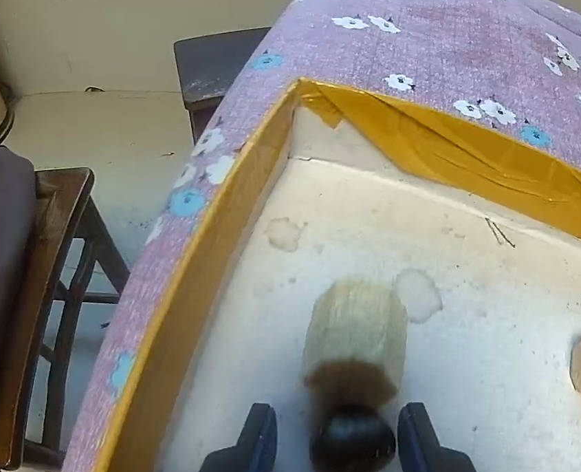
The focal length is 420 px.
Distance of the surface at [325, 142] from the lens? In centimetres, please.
18.5 cm
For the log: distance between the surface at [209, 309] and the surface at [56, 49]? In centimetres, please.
167.5 cm
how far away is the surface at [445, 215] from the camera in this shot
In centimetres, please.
18.3 cm
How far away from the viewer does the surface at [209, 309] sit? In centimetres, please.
13.6 cm
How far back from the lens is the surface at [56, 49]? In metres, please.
1.339 m
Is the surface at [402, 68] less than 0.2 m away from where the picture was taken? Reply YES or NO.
NO
